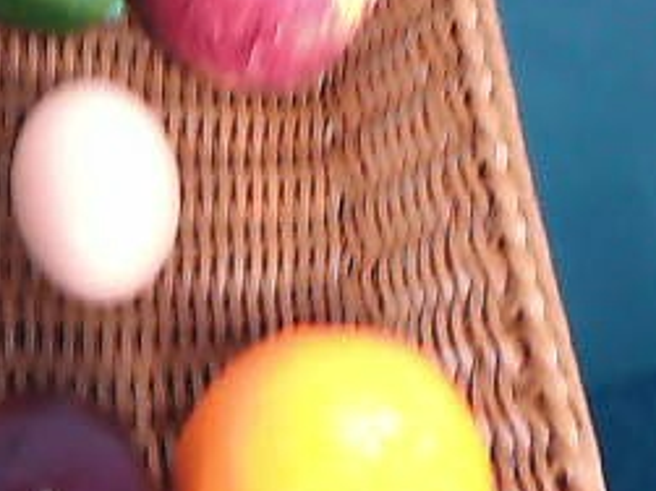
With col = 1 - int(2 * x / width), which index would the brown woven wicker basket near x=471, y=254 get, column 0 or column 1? Column 0.
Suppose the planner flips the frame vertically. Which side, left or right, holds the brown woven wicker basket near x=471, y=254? Right.
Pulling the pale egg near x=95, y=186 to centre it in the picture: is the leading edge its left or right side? Right.
